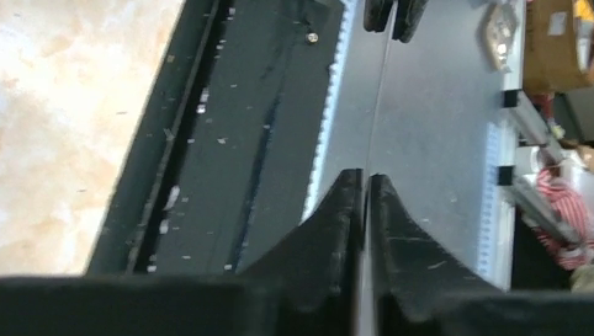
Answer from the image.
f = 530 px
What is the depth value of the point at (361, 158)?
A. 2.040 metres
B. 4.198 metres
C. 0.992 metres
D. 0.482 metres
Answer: D. 0.482 metres
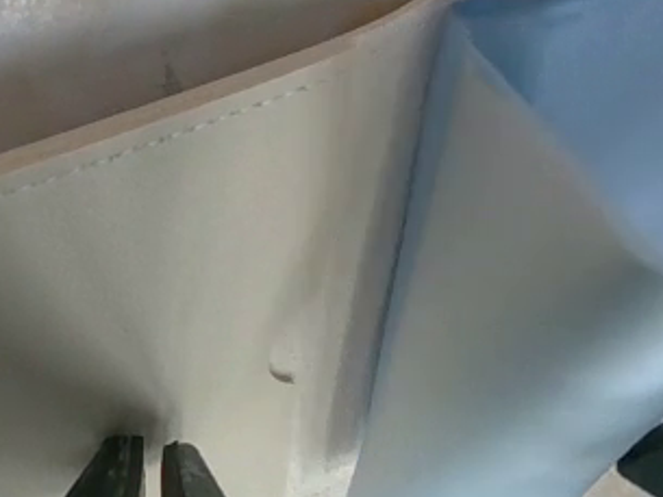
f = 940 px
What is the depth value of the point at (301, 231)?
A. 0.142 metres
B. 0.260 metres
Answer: A. 0.142 metres
